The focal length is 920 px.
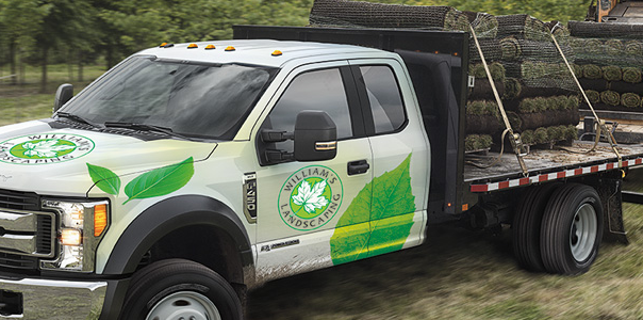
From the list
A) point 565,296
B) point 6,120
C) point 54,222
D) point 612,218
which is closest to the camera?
point 54,222

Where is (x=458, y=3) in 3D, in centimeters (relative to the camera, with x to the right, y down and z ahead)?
(447, -510, 3036)

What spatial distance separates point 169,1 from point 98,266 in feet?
92.4

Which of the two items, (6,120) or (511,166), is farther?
(6,120)

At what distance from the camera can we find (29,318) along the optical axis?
484 centimetres

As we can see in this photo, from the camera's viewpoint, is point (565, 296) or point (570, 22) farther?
point (570, 22)

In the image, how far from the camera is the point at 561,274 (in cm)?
800

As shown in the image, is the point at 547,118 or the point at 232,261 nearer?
the point at 232,261

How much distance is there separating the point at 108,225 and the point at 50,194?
339 millimetres

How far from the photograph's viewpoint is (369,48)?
22.8 ft

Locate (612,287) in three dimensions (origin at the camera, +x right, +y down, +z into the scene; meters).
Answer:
(2.41, 1.05, 7.63)

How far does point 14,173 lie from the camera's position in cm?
489

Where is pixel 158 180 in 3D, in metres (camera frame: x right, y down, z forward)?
(-0.91, 0.12, 5.12)

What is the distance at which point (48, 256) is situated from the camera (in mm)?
4840

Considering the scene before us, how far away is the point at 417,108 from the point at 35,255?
305cm

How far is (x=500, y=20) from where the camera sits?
8.29 metres

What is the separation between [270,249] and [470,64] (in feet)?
8.99

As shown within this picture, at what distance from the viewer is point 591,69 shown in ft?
39.5

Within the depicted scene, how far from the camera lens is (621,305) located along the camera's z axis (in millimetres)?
7104

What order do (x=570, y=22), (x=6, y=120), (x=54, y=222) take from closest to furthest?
(x=54, y=222) < (x=570, y=22) < (x=6, y=120)

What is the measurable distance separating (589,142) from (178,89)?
4.73 meters

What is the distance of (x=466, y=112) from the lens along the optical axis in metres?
7.38

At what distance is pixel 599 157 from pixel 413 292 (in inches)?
90.6
